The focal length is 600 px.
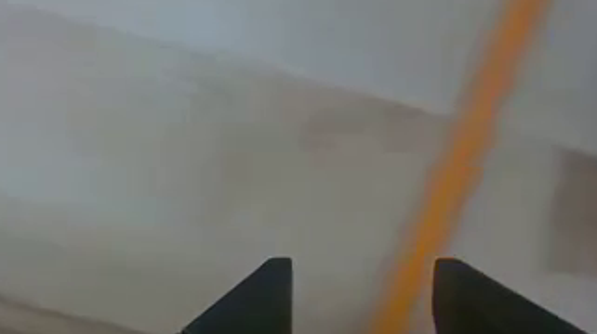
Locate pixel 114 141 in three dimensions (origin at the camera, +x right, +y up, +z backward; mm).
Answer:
(-44, 6, -146)

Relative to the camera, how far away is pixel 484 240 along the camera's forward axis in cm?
14.6

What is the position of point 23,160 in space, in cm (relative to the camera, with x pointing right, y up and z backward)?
(-6.6, 0.1, -14.5)

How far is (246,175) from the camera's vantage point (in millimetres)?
146

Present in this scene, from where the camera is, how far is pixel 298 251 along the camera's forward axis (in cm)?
14.5

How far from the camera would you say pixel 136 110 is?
146 mm

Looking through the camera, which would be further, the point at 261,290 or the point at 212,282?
the point at 212,282

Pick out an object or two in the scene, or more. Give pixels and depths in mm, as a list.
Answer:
- orange pencil [441,193]: 146 mm

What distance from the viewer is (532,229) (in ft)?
0.48

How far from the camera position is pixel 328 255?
145 mm

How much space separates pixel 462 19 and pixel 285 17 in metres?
0.04

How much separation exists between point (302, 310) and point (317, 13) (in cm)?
7.2

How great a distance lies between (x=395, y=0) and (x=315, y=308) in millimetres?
78

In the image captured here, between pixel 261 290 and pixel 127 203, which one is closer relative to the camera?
pixel 261 290

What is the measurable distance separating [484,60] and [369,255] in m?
0.06

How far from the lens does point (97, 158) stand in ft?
0.48

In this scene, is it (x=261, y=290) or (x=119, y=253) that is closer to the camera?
(x=261, y=290)

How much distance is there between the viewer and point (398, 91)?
0.15m
